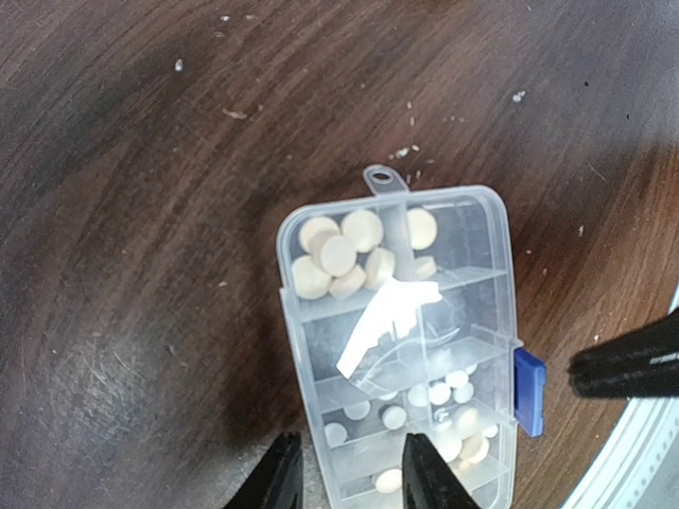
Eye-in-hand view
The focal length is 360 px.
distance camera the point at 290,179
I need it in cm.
10.0 centimetres, roughly.

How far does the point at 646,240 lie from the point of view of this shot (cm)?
15.5 centimetres, roughly.

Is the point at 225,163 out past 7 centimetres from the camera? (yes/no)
Yes

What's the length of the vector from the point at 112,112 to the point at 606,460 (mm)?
Estimated: 296 millimetres.

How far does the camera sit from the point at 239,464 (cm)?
About 10.0 centimetres.

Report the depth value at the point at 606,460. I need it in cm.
16.1 centimetres from the camera.

